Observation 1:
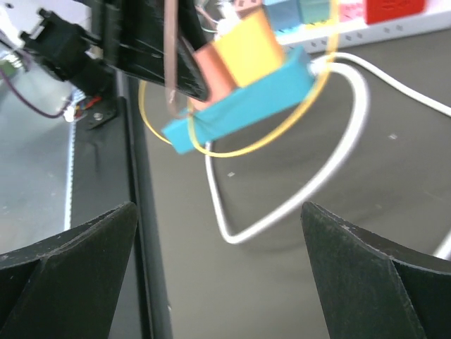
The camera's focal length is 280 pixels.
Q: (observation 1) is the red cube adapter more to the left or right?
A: Right
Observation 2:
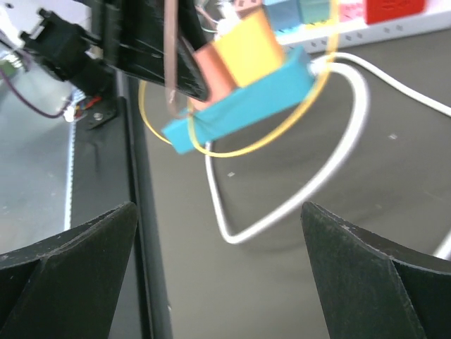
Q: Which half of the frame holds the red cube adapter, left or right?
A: Right
